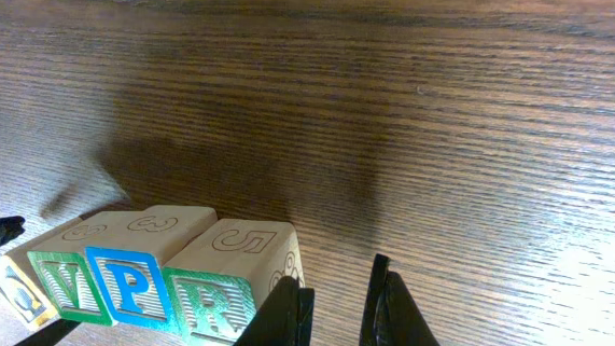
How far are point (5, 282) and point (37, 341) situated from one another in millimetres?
27

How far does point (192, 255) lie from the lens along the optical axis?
10.3 cm

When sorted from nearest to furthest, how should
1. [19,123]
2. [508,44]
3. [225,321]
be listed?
[508,44] → [225,321] → [19,123]

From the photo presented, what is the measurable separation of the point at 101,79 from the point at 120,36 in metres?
0.02

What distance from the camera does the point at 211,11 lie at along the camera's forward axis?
0.10 m

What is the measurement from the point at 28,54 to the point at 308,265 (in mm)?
132

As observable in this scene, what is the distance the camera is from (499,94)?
0.268 ft

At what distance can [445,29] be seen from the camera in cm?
8.1

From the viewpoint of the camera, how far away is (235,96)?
108 millimetres

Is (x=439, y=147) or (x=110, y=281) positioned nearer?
(x=439, y=147)

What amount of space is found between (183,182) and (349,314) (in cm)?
7.6

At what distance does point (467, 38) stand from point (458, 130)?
22 millimetres

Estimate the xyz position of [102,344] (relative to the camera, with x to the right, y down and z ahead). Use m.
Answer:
(-0.113, 0.094, 0.195)

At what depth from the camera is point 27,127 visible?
15.0cm

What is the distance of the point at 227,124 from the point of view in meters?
0.11

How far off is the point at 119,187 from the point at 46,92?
4.6 cm

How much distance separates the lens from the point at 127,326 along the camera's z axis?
0.587ft

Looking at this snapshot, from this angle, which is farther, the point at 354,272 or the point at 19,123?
the point at 19,123

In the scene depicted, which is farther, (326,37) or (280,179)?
(280,179)

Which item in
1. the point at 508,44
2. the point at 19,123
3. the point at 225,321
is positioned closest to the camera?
the point at 508,44

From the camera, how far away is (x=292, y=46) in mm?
96

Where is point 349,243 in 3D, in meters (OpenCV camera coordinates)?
(0.014, 0.022, 0.112)

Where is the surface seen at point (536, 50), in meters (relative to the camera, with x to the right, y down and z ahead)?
(0.051, -0.028, 0.076)
